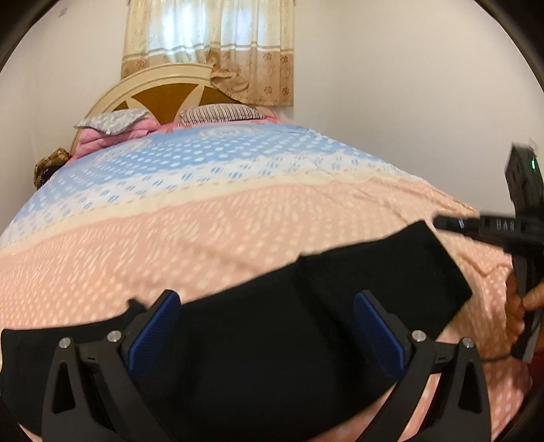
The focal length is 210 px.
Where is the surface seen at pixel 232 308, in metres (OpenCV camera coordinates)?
(-0.029, 0.065, 0.170)

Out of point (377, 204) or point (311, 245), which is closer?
point (311, 245)

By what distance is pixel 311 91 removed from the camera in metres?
1.706

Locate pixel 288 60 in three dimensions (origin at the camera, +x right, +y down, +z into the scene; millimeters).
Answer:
(205, -1591, 1423)

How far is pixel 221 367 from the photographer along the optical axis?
0.134 metres

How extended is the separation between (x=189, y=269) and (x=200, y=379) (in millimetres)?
126

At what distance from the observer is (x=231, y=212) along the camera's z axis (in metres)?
0.327

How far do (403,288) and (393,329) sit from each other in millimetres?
142

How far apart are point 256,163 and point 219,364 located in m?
0.498

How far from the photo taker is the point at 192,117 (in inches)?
49.78

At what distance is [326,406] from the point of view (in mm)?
109

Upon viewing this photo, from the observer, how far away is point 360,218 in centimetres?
30.3

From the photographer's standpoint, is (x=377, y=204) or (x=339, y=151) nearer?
(x=377, y=204)

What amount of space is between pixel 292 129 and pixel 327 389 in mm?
1136

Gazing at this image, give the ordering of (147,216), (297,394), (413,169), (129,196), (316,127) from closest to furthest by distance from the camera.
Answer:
(297,394)
(147,216)
(129,196)
(413,169)
(316,127)

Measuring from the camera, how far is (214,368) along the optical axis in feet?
0.435

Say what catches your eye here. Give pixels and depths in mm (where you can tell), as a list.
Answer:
- dotted bedspread [204,231]: 283 mm
- curved headboard [163,88]: 1214 mm
- patterned curtain [210,48]
- black pants [272,340]: 151 mm

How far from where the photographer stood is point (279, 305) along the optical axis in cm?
17.1
